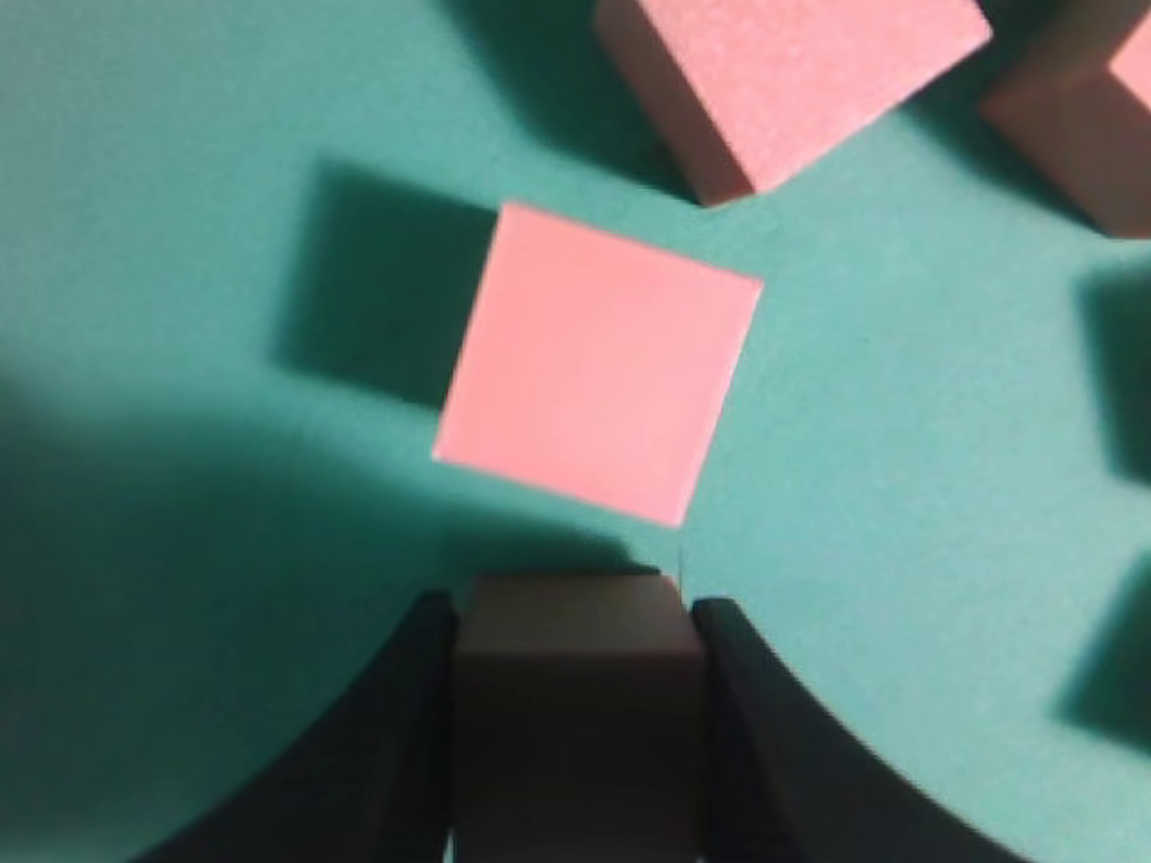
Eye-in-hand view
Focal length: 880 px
Along the viewing direction, how far away is the held cube? I need it in millimeters. 95 millimetres
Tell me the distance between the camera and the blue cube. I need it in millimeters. no blue cube in this image
What would you say the width of the free cube at (x=597, y=365) is? I need it in millimeters. 30 millimetres
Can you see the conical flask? no
